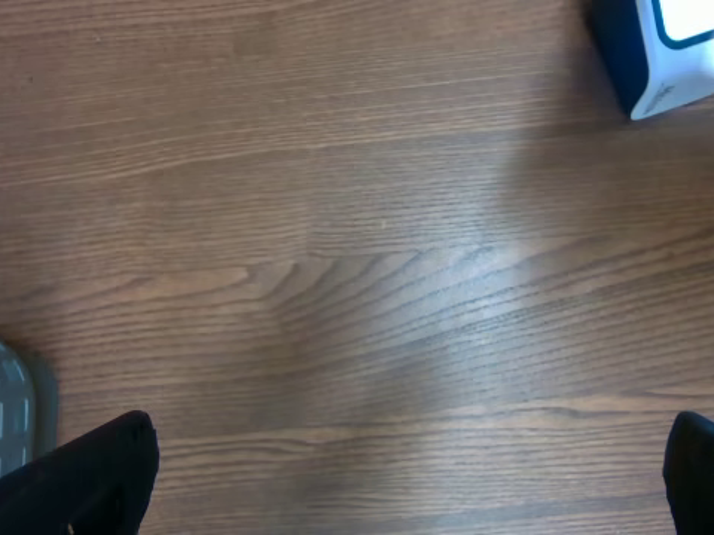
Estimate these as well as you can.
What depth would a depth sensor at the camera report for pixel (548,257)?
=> Approx. 35.6 centimetres.
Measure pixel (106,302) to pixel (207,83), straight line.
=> Approx. 18.7 centimetres.
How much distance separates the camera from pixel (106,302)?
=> Approx. 38.3 centimetres.
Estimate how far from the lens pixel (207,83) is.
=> Approx. 39.8 centimetres.
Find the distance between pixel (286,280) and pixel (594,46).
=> Approx. 31.0 centimetres.
